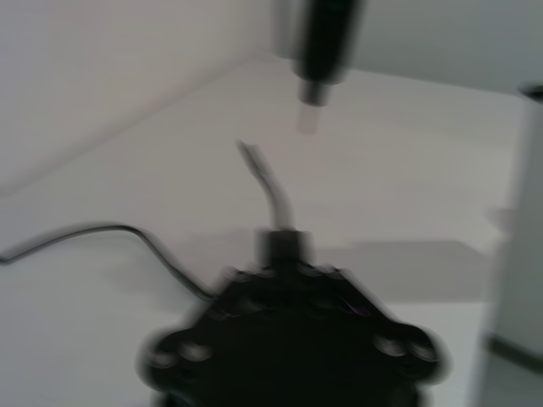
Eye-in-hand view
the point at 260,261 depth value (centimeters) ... 31.1
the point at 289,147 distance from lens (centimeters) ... 46.4
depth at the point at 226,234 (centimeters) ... 34.0
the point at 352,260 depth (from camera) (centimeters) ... 30.9
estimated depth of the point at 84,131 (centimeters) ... 47.2
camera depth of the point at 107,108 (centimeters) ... 49.3
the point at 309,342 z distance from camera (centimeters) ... 10.3
